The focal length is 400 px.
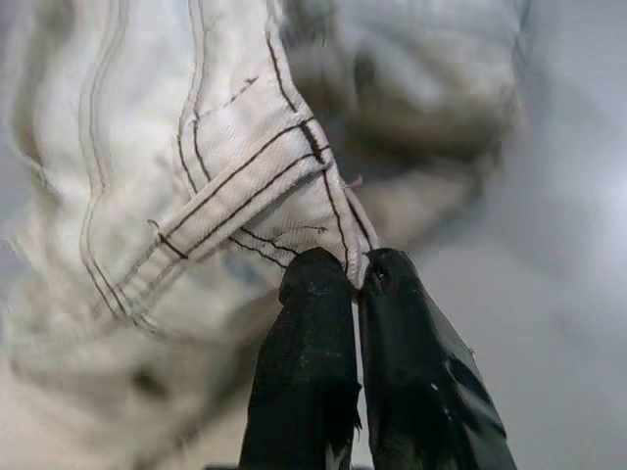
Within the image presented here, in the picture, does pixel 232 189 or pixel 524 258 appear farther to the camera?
pixel 524 258

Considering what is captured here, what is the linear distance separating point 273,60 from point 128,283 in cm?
8.3

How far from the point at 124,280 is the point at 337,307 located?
87mm

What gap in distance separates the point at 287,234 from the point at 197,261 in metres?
0.031

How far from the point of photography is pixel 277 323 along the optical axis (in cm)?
7.3

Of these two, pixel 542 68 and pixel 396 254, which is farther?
pixel 542 68

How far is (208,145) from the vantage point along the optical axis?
103 millimetres

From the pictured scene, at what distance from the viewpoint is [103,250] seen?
0.136m

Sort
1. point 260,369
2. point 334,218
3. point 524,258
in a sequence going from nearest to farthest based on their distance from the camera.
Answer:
point 260,369 < point 334,218 < point 524,258

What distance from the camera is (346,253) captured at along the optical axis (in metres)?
0.090

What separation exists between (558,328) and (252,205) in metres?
0.162

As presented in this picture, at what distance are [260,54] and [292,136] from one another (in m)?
0.032

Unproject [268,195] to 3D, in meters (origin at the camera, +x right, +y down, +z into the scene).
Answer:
(-0.010, -0.011, 0.095)

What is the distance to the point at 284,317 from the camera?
0.073 metres

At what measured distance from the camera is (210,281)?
0.117m

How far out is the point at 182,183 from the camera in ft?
0.359

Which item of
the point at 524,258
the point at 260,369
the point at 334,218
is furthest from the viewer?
the point at 524,258

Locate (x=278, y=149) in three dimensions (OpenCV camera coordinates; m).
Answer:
(-0.008, -0.022, 0.093)

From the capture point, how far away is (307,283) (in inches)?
3.10

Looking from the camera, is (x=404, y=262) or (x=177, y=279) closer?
(x=404, y=262)

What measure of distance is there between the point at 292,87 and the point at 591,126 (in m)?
0.184

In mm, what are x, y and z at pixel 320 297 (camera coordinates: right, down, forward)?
(1, 10, 75)

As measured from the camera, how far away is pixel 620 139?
0.196m
